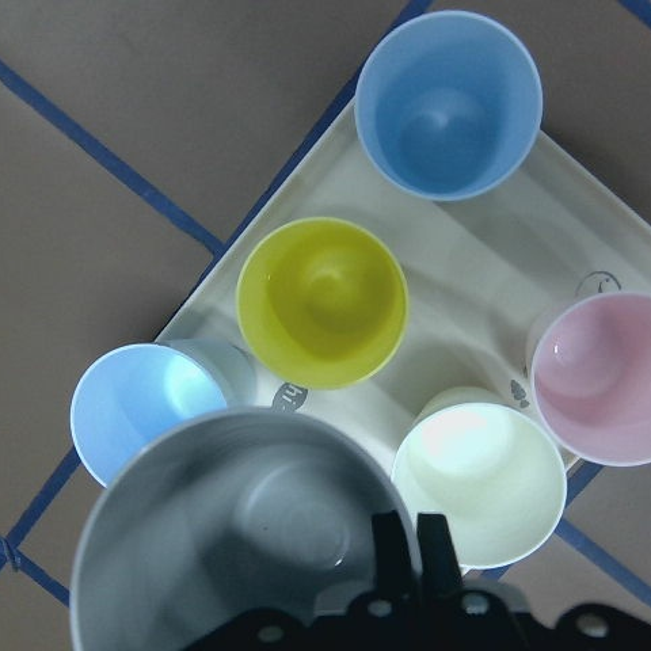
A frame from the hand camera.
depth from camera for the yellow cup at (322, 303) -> Looking through the camera, the yellow cup at (322, 303) is about 34.8 centimeters away.
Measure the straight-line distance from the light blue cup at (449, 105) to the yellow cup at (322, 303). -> The straight-line distance between the light blue cup at (449, 105) and the yellow cup at (322, 303) is 12.2 centimeters.
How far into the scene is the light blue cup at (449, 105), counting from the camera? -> The image puts the light blue cup at (449, 105) at a depth of 31.3 centimeters.
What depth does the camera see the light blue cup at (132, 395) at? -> The camera sees the light blue cup at (132, 395) at a depth of 33.3 centimeters.
